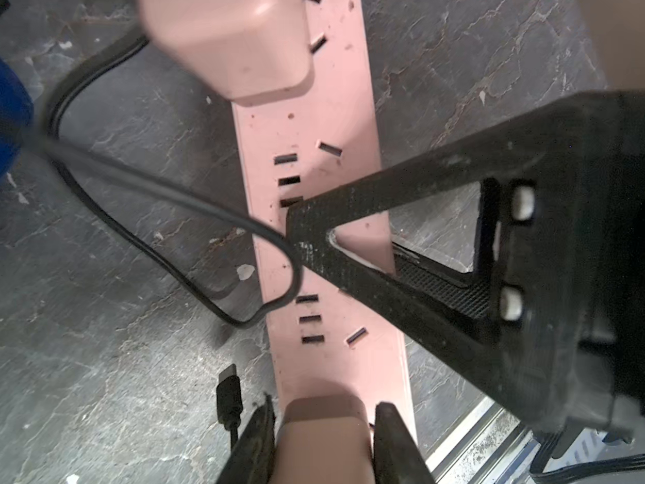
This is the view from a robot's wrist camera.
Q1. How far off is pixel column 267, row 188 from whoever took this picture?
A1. 10.3 cm

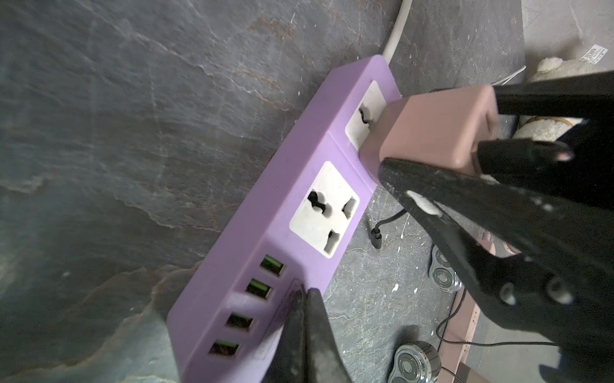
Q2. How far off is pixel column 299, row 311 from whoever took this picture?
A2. 8.1 cm

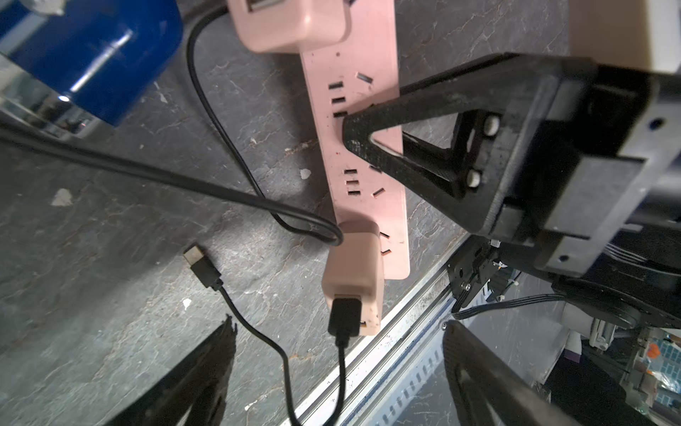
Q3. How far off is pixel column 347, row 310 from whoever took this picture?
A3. 10.8 cm

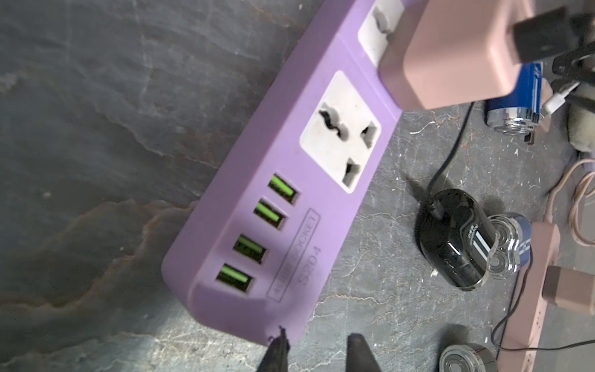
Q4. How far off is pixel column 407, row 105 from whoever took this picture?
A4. 12.4 cm

